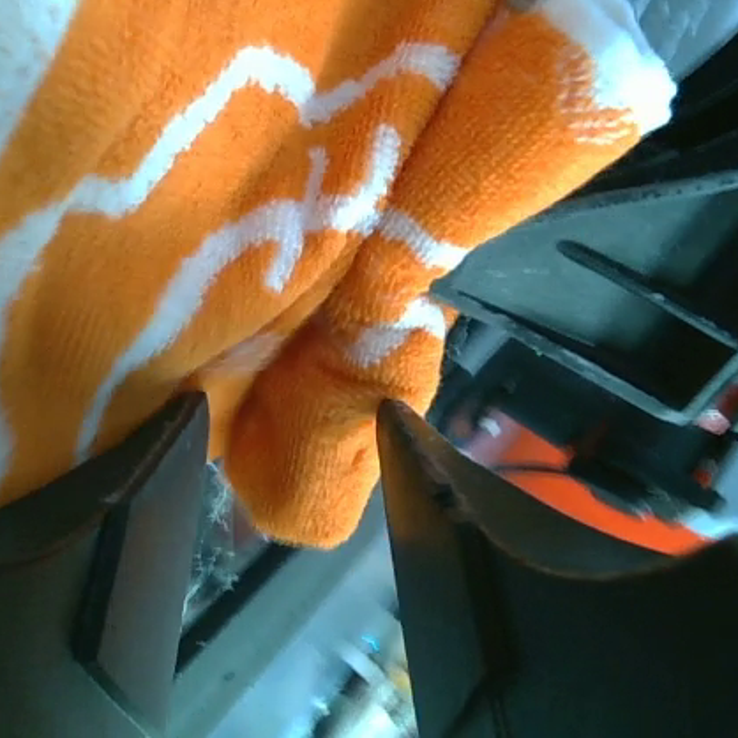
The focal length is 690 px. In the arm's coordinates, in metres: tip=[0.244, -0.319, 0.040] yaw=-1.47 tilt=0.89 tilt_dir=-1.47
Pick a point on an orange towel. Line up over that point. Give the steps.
Orange towel: pixel (85, 154)
Going straight down, the gripper lands at: (288, 409)
Offset right in the image ≈ -0.026 m
Offset up in the image ≈ 0.075 m
Image right, in the arm's axes = (cos(yaw), sin(yaw)) = (cos(-1.47), sin(-1.47)) = (0.101, -0.995)
Image up, in the arm's axes = (-sin(yaw), cos(yaw)) = (0.995, 0.101)
Move = offset right * image right + offset up * image up = -0.026 * (0.101, -0.995) + 0.075 * (0.995, 0.101) = (0.072, 0.033) m
Goal = tip + move = (0.244, -0.319) + (0.072, 0.033) = (0.316, -0.286) m
Length of the move = sqrt(0.072^2 + 0.033^2) = 0.079 m
Lined up before moving (within 0.02 m)? 0.079 >= 0.02, so no
